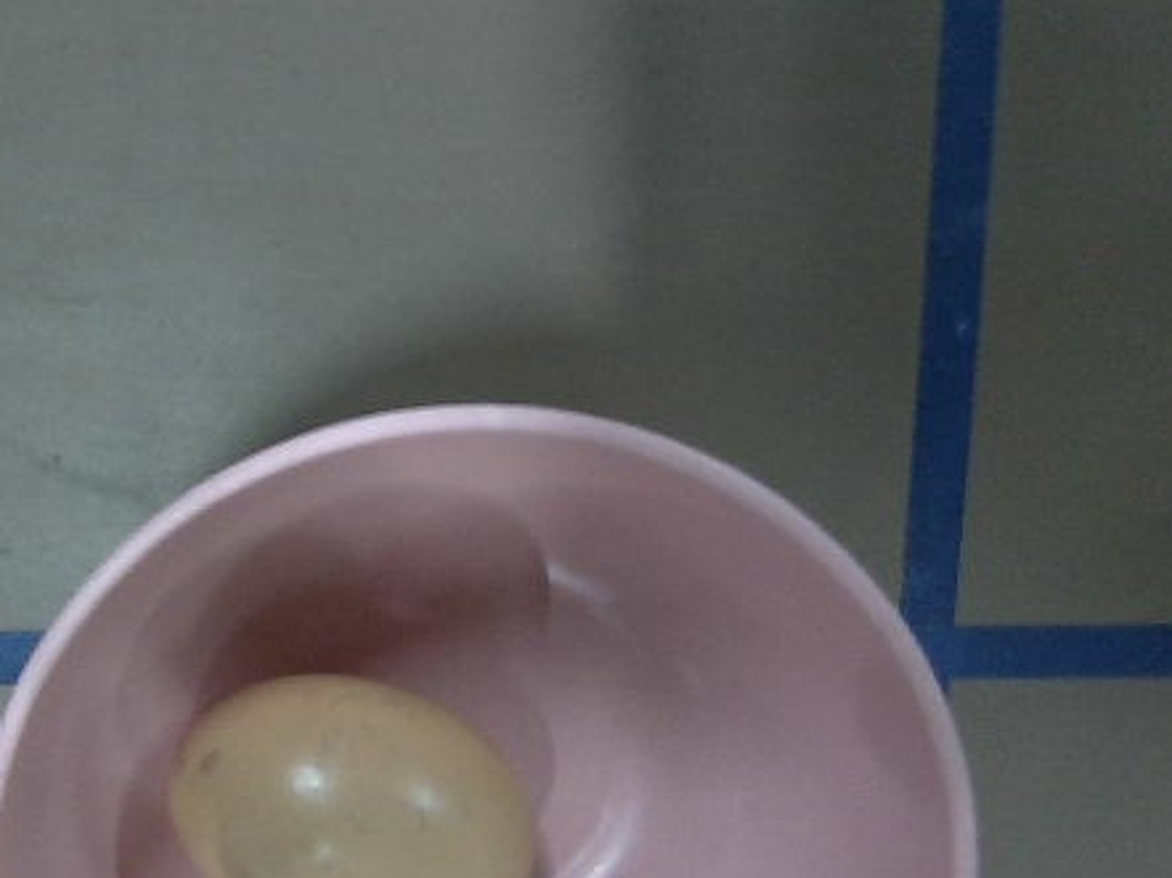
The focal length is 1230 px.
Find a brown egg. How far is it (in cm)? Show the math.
Position in the image: (359, 823)
Edge pixels: (177, 773), (532, 862)
Apparent span = √((532 - 177)² + (862 - 773)²) = 366 px
Real span ≈ 5.7 cm
Depth = focal length · real span / apparent span = 1230 · 5.7 / 366 = 19.2 cm
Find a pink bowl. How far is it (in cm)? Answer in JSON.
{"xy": [711, 704], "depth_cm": 20.2}
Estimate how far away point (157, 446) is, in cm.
20.9
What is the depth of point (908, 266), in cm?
20.5
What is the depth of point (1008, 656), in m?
0.218
